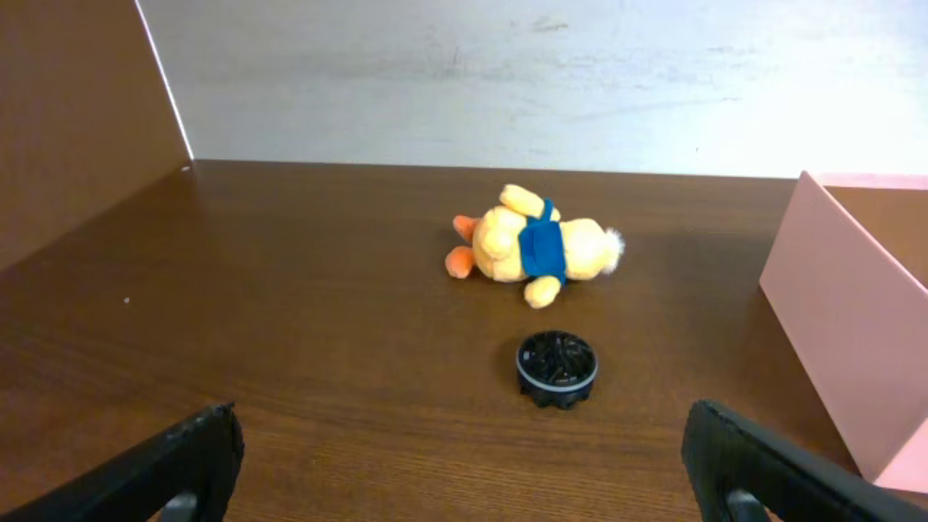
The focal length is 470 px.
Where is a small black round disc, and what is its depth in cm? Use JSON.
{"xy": [558, 367], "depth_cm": 30.1}
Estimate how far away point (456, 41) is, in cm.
53.7
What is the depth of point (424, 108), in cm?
58.8
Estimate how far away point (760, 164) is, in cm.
55.8
